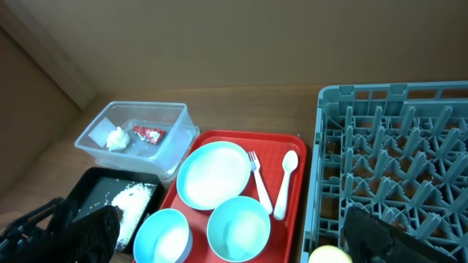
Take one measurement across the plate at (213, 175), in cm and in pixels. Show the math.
Physical size: about 18.4 cm
Opposite edges: (178, 193), (247, 155)
Apparent size = sqrt((247 - 178)^2 + (193 - 155)^2) = 79 px
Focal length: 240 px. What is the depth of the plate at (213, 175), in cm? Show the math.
Distance from the camera = focal length * physical size / apparent size = 240 * 18.4 / 79 = 55.9 cm
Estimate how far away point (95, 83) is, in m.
1.019
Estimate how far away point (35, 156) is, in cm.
86.8
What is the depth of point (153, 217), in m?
0.495
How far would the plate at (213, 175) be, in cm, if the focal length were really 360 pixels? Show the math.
Distance from the camera = focal length * physical size / apparent size = 360 * 18.4 / 79 = 83.8 cm
